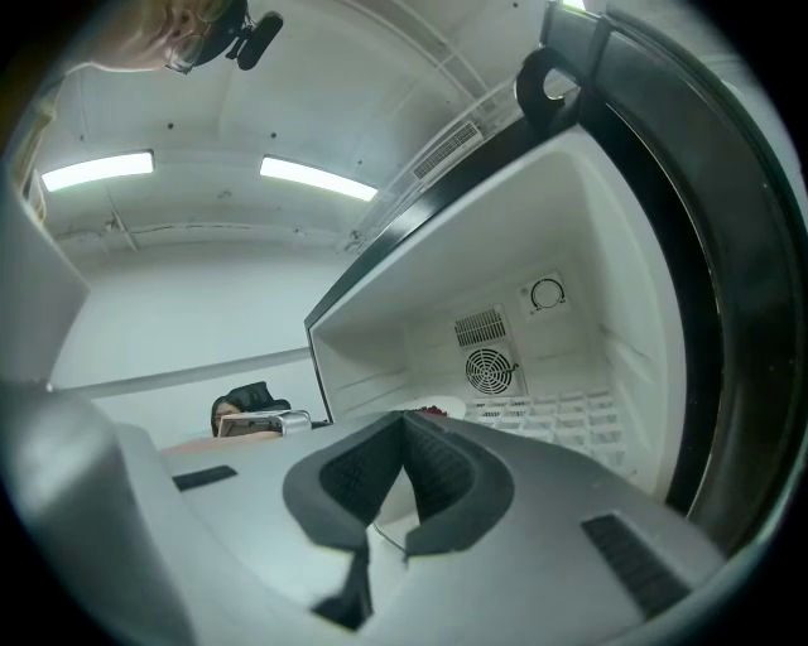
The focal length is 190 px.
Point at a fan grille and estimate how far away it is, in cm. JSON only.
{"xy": [491, 370], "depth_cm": 27.7}
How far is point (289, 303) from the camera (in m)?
2.28
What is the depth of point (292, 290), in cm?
235.1
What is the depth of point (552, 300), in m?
0.21
